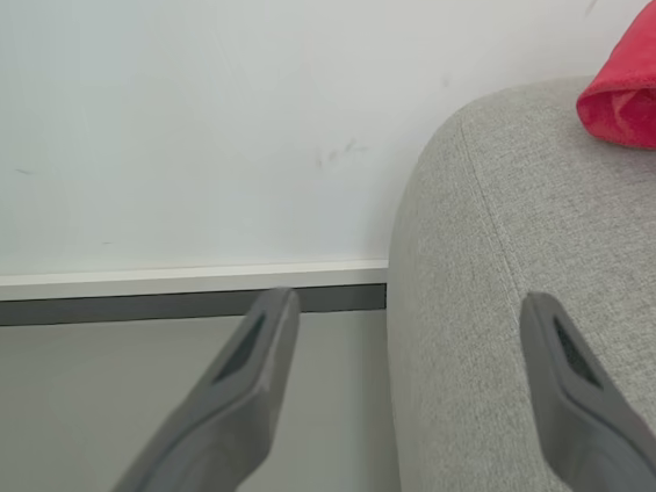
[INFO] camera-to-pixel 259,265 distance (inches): 25.5
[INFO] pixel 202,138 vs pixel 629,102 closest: pixel 629,102
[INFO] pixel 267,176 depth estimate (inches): 22.8
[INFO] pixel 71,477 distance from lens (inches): 21.3
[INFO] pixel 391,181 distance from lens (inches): 22.8
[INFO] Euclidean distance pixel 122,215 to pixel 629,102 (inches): 19.8
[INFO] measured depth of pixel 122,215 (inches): 24.0
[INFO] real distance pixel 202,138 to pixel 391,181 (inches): 7.3
